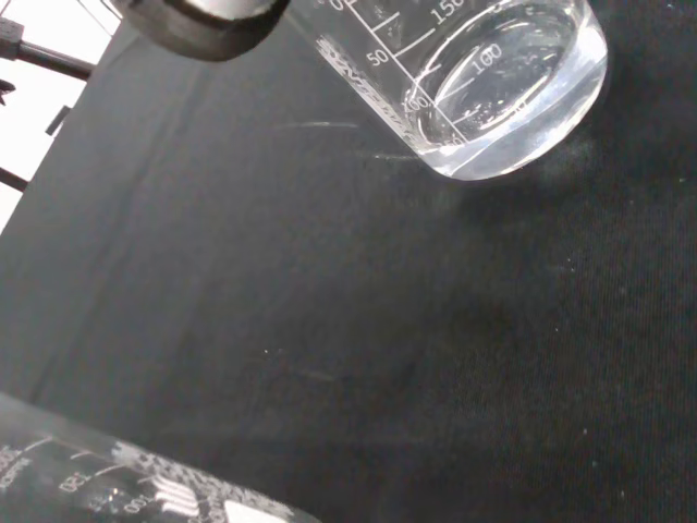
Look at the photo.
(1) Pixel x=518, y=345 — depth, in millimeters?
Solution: 167 mm
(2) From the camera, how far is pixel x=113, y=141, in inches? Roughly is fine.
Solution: 19 in
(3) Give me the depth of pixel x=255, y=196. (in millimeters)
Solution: 300 mm
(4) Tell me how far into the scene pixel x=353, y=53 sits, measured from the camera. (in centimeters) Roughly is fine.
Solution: 18 cm
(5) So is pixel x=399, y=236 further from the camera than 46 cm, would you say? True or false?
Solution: false
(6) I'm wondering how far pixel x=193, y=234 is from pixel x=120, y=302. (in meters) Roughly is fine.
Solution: 0.06 m
